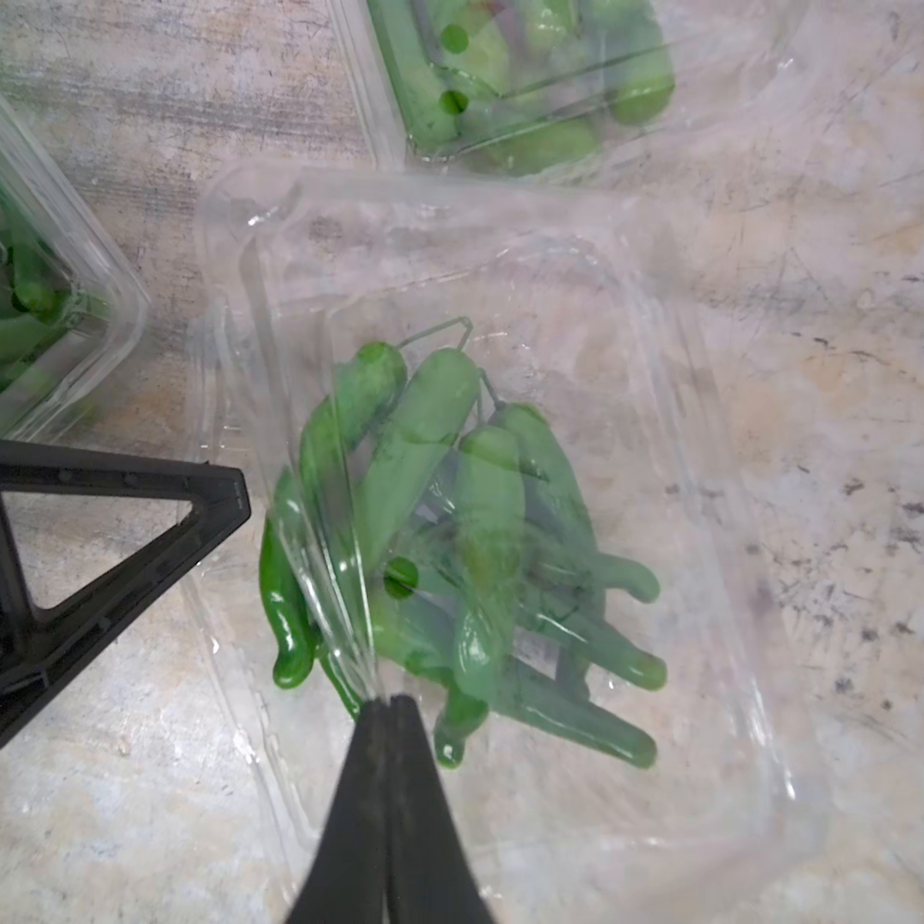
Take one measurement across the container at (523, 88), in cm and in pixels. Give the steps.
Physical size ≈ 17.0 cm
Edge pixels: (353, 89), (761, 89)
Size in pixels = 761 - 353 = 408 px
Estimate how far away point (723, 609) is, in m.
0.198
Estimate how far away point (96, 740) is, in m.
0.213
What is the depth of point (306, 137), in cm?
22.8
